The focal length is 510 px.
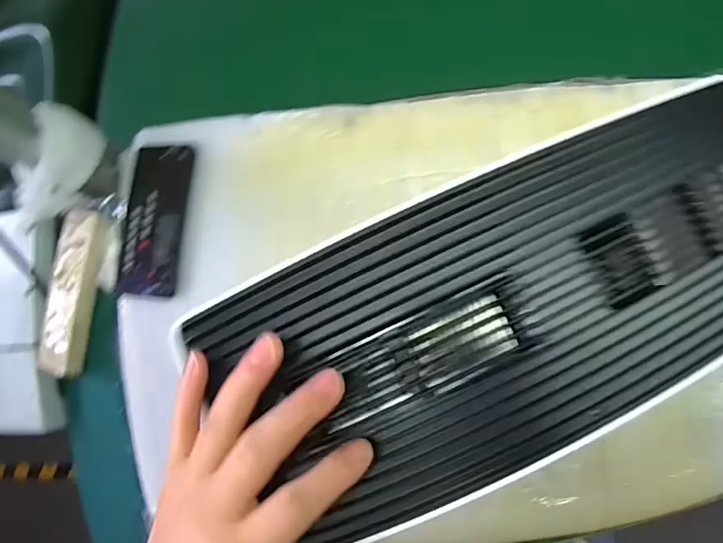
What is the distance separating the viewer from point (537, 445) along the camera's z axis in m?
0.214

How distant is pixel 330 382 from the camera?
0.720 feet

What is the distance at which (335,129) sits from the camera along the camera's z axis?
1.539 ft

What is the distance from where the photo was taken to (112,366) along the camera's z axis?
48.2 centimetres

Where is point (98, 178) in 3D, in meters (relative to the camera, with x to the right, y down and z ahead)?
(-0.292, -0.102, 0.500)

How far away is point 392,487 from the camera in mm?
223

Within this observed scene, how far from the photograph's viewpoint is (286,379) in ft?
0.795

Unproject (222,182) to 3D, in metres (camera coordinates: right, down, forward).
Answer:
(-0.138, -0.086, 0.479)

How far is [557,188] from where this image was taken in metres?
0.227

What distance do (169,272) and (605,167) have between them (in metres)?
0.400

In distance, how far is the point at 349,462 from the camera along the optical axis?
0.683 feet

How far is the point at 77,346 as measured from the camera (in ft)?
1.552

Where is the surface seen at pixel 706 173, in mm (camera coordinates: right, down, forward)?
(178, -55, 219)

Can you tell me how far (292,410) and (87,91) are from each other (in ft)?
1.830
